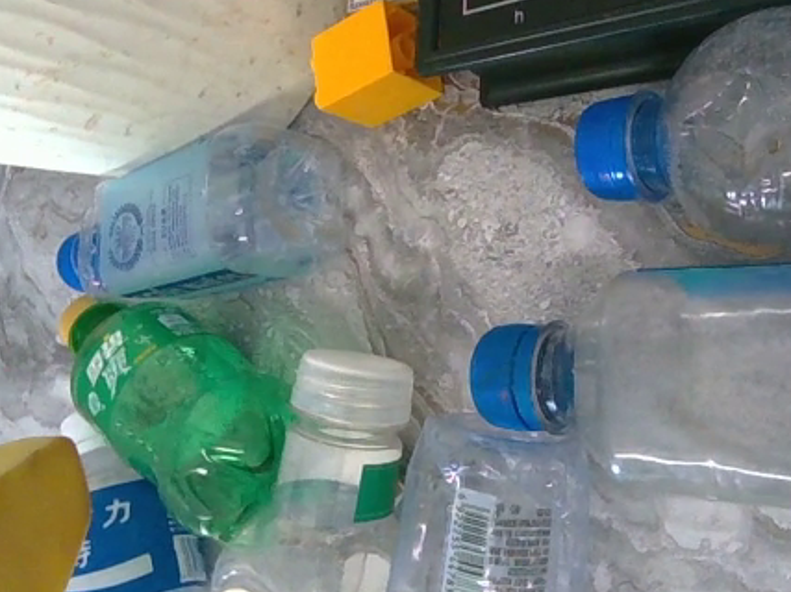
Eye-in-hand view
The small yellow cube at [369, 63] is the destination. Which way should the green bottle at [175, 417] be pushed: left or right?
right

Judging by the photo, are the gripper fingertips left of the white-capped bottle at [330, 428] or right of it?
right

Compared to the blue cap at [506, 378], does the small yellow cube at [369, 63] lie to the left or the right in this wrist-camera image?
left

In screen terms, is the green bottle at [175, 417] up or down from the small yellow cube at [369, 63]?
down

On screen, relative to the blue cap at [506, 378], is the small yellow cube at [369, 63] up or down?
up

The white-capped bottle at [330, 428] won't move. To reach it, does the small yellow cube at [369, 63] go up or down in the image?
down

